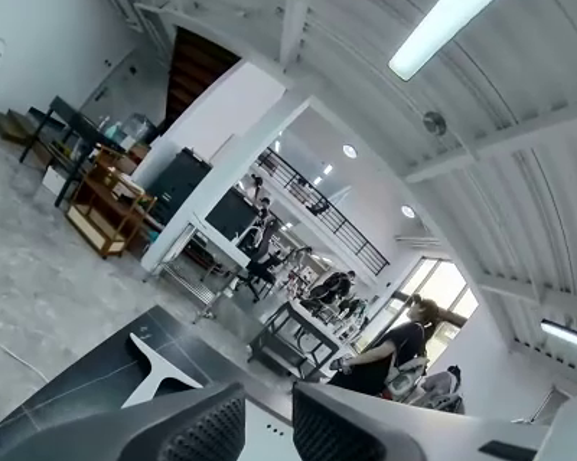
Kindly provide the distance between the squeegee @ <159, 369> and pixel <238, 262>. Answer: Approximately 1.78 m.
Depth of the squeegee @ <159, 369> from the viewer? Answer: Estimated at 0.25 m.
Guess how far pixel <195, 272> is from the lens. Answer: It's about 2.30 m away.
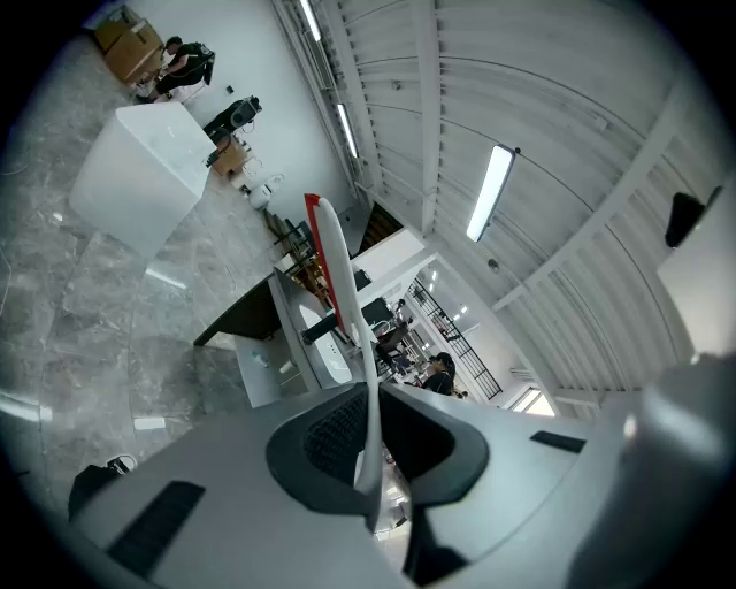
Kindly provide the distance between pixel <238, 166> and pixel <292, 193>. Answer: Approximately 1.61 m.
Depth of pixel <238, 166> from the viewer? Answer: Estimated at 2.81 m.
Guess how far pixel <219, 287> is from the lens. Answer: It's about 1.29 m away.
